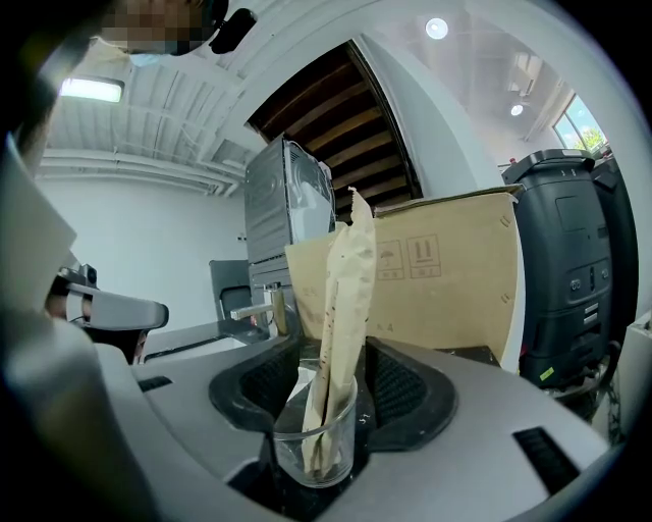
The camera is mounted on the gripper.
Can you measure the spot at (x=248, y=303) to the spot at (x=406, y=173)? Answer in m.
2.76
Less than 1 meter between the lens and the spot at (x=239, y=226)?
no
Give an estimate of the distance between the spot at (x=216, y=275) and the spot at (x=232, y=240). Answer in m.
0.69
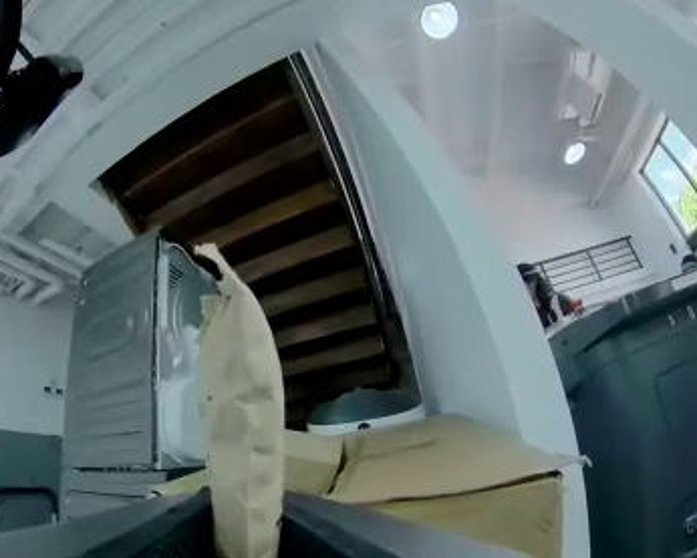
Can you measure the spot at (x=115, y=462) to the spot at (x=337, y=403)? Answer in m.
0.88
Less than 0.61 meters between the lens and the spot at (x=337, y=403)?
no
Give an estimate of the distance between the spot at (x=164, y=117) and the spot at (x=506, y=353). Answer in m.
1.59
